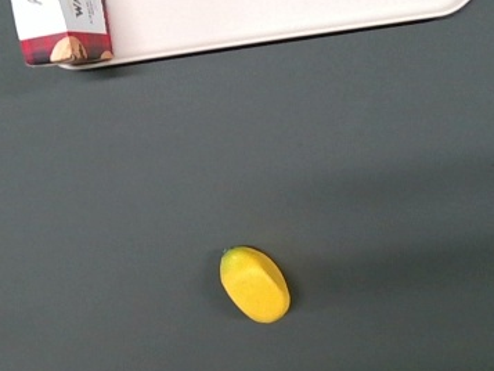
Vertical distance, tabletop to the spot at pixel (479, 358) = 0.000 meters
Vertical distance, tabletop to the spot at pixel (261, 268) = 0.035 meters
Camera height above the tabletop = 0.482 meters
